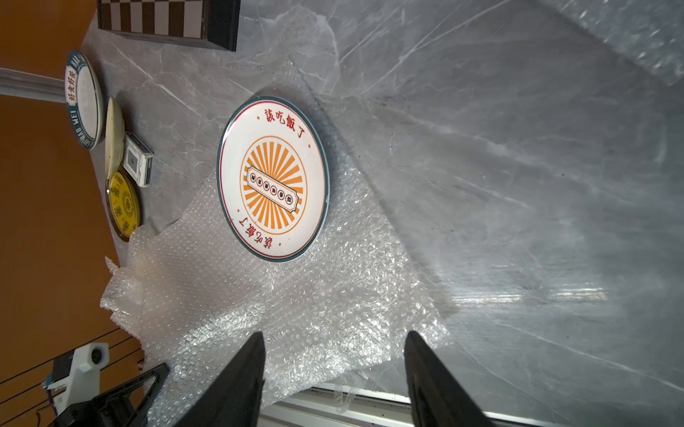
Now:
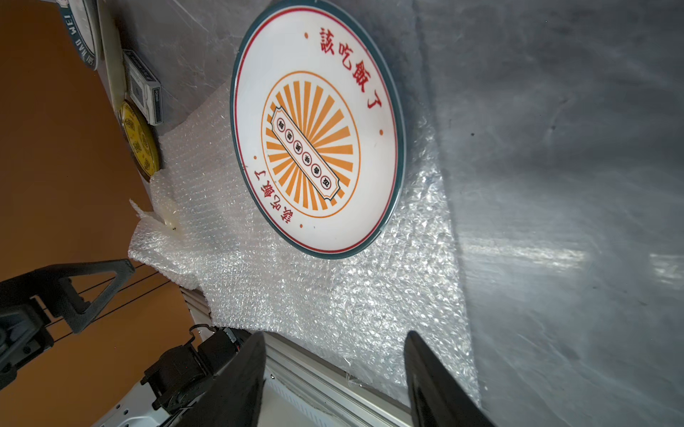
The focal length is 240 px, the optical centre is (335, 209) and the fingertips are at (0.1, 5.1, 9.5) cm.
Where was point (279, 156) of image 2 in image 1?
[255, 200]
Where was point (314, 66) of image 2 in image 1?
[270, 131]
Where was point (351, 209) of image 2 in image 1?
[308, 209]
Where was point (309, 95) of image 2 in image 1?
[270, 151]
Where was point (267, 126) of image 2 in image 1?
[243, 183]
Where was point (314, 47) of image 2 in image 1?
[269, 121]
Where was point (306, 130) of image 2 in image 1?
[271, 173]
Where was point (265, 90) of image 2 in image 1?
[240, 160]
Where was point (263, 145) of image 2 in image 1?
[243, 198]
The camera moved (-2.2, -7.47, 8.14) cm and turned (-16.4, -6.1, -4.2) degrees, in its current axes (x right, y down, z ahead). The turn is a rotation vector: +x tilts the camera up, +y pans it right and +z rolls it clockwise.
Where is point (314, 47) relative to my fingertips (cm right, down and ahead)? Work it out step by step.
Same point in image 1: (269, 121)
Lens distortion: small, but non-square pixels can throw off triangulation
Depth ≈ 17.0 cm
Right of the camera ≈ -1.5 cm
Down from the camera ≈ -10.7 cm
From the fingertips = (right, down, depth) − fingertips = (-1.5, -10.7, 17.0) − (0.1, 5.1, 9.5) = (-1.6, -15.8, 7.5) cm
Between the fingers? no
